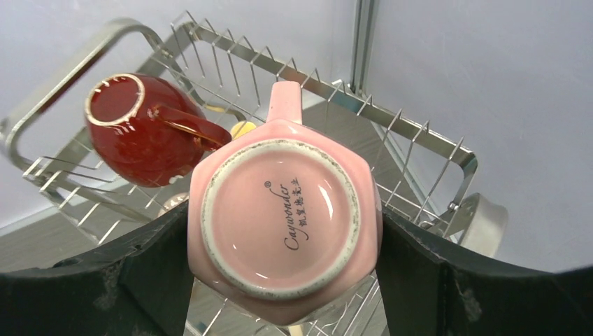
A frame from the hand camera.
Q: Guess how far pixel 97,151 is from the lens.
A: 28.3 cm
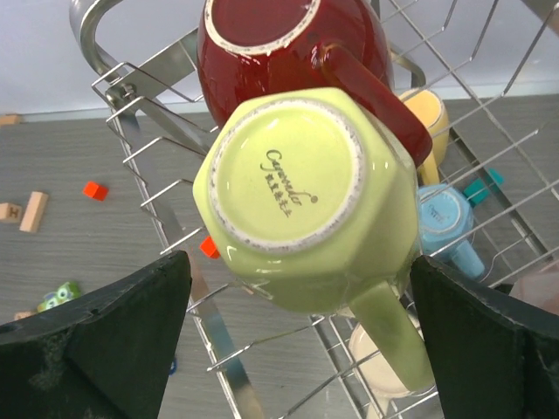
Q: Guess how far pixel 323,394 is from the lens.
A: 50.6 cm
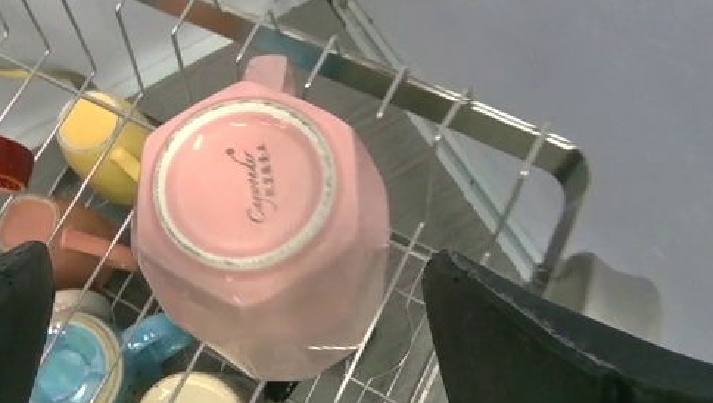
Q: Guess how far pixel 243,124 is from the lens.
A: 17.0 cm
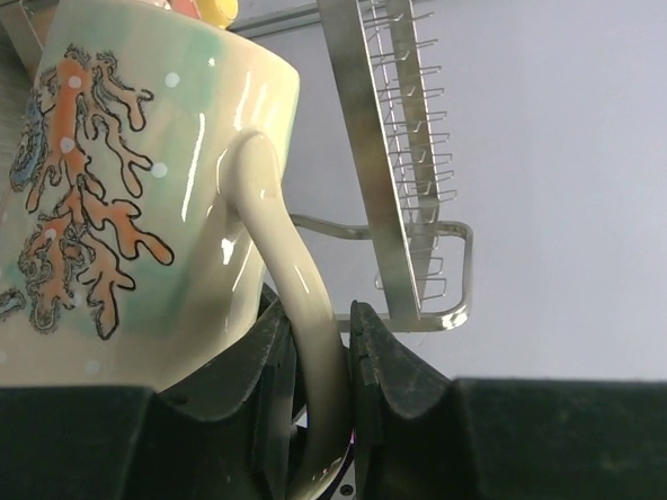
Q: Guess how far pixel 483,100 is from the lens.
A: 78.9 cm
